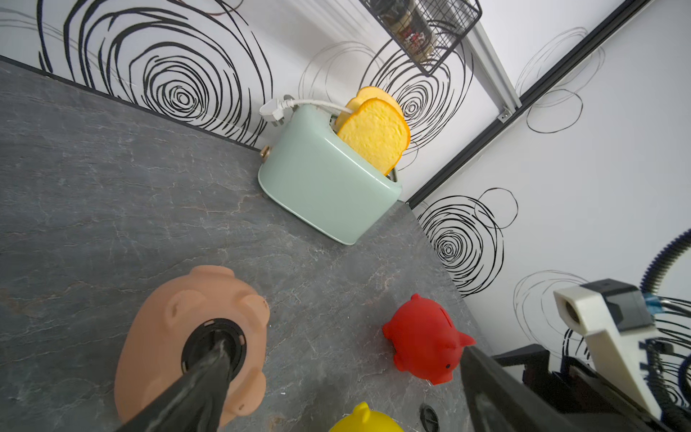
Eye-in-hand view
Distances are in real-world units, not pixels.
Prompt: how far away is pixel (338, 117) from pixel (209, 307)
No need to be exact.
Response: around 34 cm

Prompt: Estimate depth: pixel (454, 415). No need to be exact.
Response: around 42 cm

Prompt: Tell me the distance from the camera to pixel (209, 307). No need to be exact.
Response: around 18 cm

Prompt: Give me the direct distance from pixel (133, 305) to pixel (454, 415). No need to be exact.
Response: around 50 cm

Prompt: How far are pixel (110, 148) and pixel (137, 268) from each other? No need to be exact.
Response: around 17 cm

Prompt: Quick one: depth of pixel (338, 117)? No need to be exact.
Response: around 42 cm

